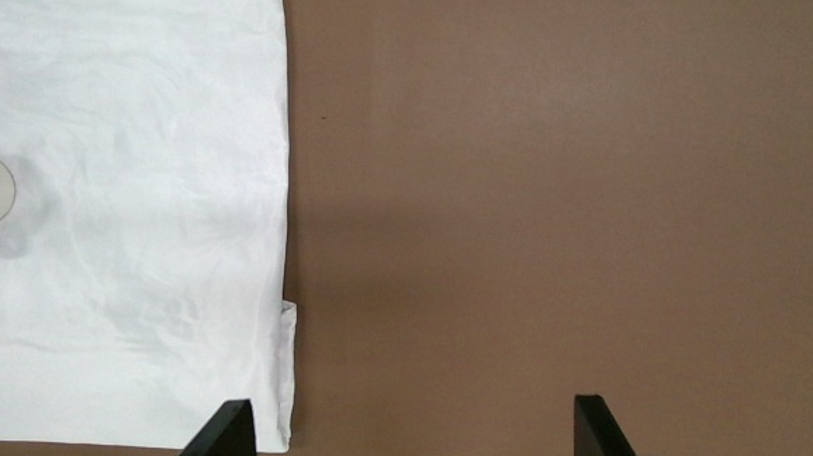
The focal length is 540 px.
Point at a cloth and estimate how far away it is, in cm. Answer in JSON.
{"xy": [142, 151], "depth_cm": 63.2}
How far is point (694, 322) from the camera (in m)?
0.658
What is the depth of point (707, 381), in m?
0.668
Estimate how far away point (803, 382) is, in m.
0.666
